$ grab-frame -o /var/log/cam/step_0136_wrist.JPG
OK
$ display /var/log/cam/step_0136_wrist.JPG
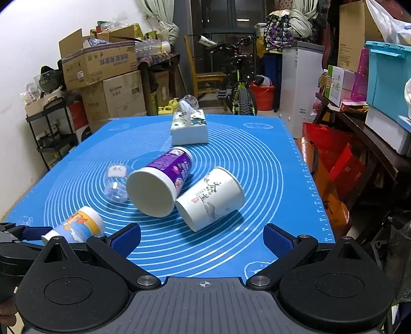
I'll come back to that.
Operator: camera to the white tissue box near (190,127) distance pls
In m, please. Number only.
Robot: 0.443
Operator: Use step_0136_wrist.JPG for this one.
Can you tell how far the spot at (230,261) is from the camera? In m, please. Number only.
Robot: 0.220
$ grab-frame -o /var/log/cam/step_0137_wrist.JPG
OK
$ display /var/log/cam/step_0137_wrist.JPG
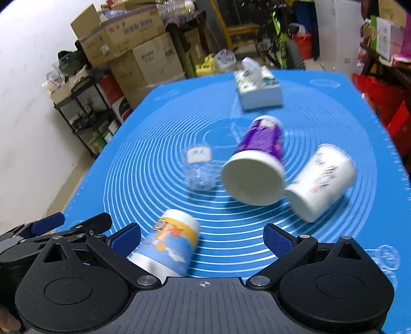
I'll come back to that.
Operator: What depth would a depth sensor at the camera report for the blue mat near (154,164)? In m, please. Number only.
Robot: 0.360
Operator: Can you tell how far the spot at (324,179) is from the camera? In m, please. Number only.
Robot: 0.178
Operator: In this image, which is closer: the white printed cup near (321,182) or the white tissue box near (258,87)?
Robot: white printed cup
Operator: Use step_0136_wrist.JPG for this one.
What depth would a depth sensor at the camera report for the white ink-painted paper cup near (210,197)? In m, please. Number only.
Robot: 0.239
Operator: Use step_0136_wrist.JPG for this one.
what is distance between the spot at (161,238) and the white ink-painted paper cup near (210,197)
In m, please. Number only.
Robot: 0.090
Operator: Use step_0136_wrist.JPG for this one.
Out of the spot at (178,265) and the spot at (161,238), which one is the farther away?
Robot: spot at (161,238)
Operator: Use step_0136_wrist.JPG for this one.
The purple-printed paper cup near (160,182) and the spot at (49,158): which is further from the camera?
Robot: spot at (49,158)
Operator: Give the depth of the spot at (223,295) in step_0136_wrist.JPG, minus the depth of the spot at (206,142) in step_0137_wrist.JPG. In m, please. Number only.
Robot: -0.305
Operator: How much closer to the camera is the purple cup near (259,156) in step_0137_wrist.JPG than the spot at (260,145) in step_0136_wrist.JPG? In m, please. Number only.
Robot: 0.258
